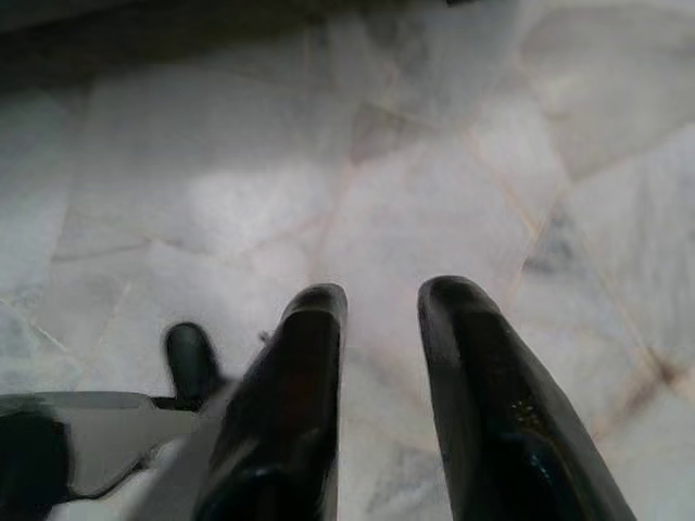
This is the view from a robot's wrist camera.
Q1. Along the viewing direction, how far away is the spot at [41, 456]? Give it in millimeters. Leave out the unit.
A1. 324

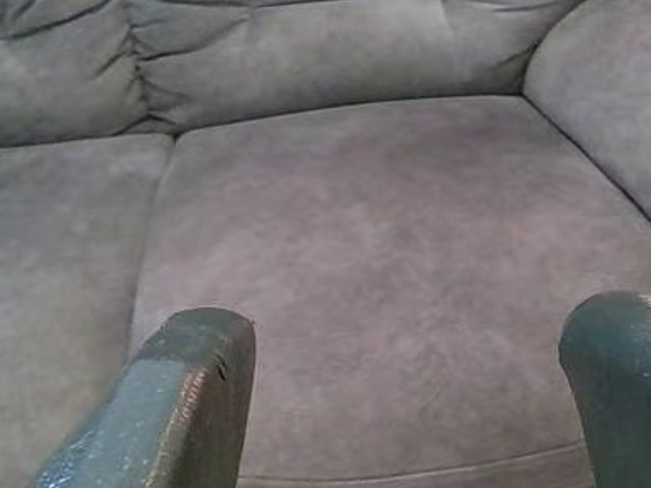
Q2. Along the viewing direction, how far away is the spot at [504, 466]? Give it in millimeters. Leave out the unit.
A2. 488

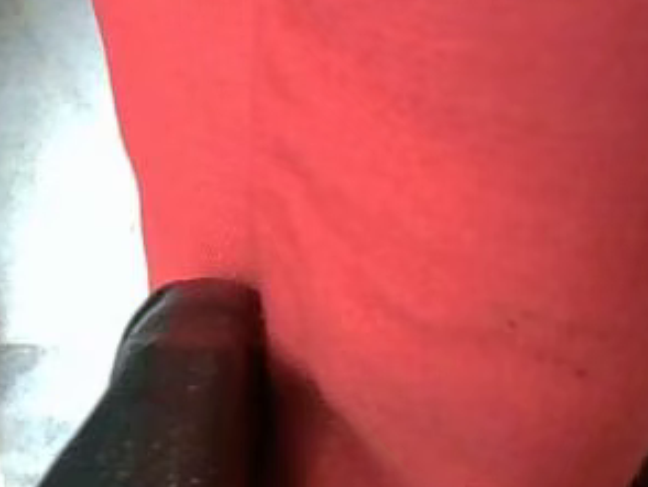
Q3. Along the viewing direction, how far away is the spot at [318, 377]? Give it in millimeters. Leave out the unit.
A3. 68

